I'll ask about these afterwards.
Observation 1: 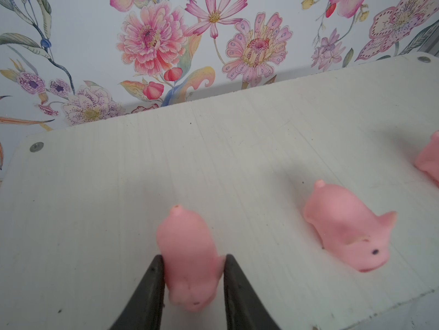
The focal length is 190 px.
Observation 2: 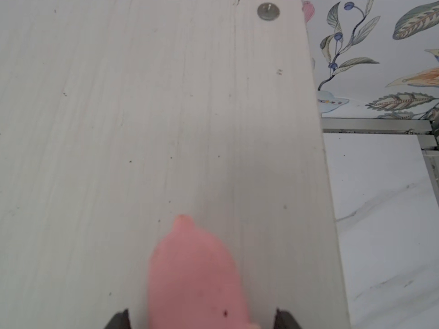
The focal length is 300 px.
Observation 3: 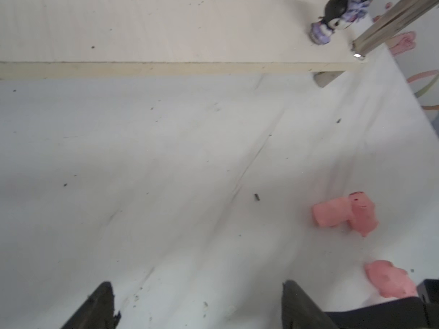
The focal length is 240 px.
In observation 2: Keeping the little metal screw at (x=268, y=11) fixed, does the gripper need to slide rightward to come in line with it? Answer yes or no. Yes.
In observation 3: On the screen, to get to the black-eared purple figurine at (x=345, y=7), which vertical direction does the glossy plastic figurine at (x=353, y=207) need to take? up
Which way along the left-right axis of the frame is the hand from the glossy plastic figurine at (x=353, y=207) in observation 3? left
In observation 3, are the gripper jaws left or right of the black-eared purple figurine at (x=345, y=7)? left
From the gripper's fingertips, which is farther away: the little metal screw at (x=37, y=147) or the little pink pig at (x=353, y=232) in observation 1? little metal screw
